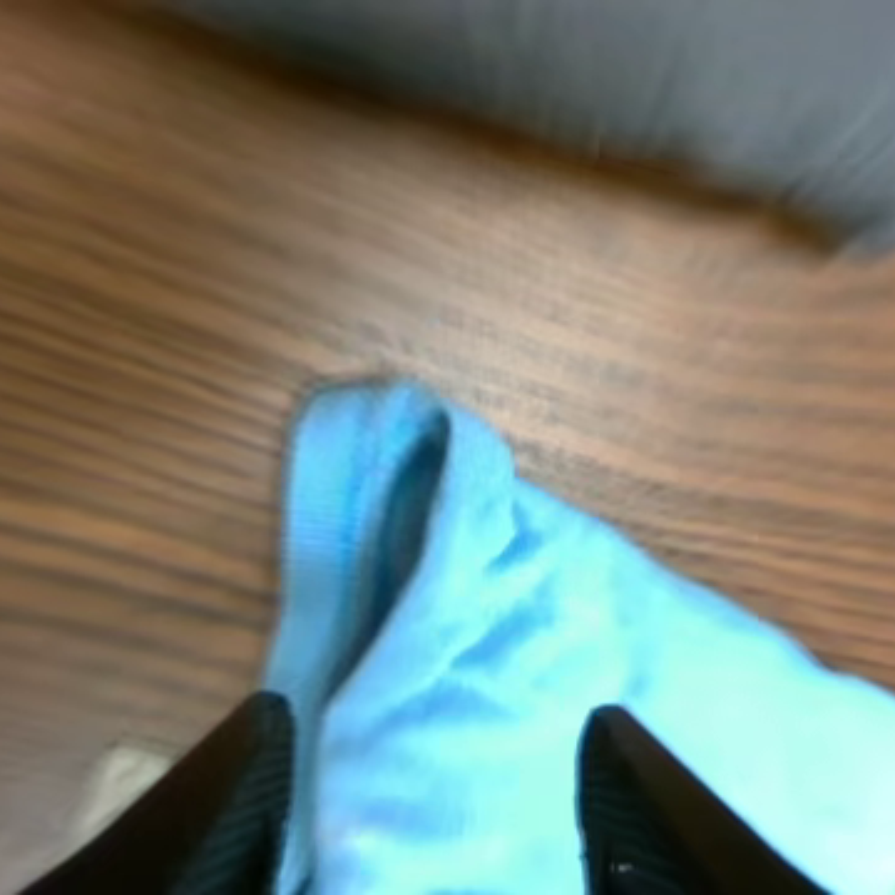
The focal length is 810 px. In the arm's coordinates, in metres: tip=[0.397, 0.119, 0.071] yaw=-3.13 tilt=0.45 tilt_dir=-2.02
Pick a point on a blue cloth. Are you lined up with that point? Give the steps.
Blue cloth: pixel (481, 620)
Going straight down, the gripper lands at: (369, 606)
Gap right in the image ≈ 0.022 m
Gap up in the image ≈ -0.002 m
Image right, in the arm's axes = (cos(yaw), sin(yaw)) = (cos(-3.13), sin(-3.13)) = (-1.000, -0.012)
Image up, in the arm's axes = (-sin(yaw), cos(yaw)) = (0.012, -1.000)
Move = gap right * image right + gap up * image up = 0.022 * (-1.000, -0.012) + (-0.002) * (0.012, -1.000) = (-0.022, 0.002) m
New position = tip + move = (0.397, 0.119) + (-0.022, 0.002) = (0.375, 0.121) m
Distance to move = sqrt((-0.022)^2 + 0.002^2) = 0.022 m
Lined up (within 0.02 m)? 0.022 >= 0.02, so no
